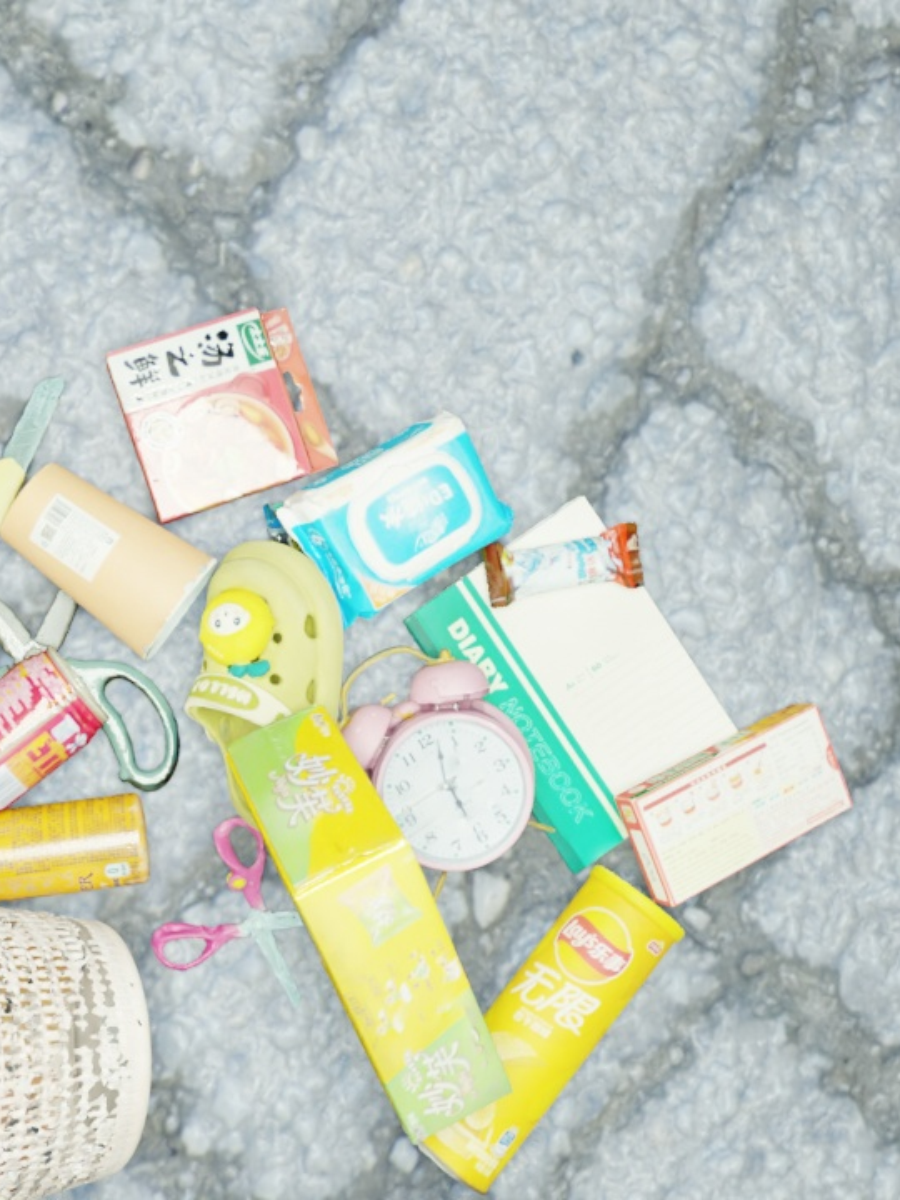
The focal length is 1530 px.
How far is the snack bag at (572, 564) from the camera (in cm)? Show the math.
Edges: (487, 577), (640, 555)
Physical span parallel to the image plane ≈ 10.2 cm
Apparent span = √((640 − 487)² + (577 − 555)²) = 155 px
Depth = focal length × physical span / apparent span = 1530 × 10.2 / 155 = 100.7 cm
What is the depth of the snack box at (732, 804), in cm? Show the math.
Edges: (637, 857), (834, 750)
Physical span parallel to the image plane ≈ 14.8 cm
Apparent span = √((834 − 637)² + (857 − 750)²) = 224 px
Depth = focal length × physical span / apparent span = 1530 × 14.8 / 224 = 101.1 cm
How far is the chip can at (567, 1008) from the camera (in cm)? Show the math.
Edges: (642, 895), (437, 1163)
Physical span parallel to the image plane ≈ 21.8 cm
Apparent span = √((642 − 437)² + (1163 − 895)²) = 337 px
Depth = focal length × physical span / apparent span = 1530 × 21.8 / 337 = 99.0 cm
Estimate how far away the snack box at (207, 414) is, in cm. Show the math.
Edges: (132, 440), (311, 379)
Physical span parallel to the image plane ≈ 12.2 cm
Apparent span = √((311 − 132)² + (440 − 379)²) = 189 px
Depth = focal length × physical span / apparent span = 1530 × 12.2 / 189 = 98.8 cm
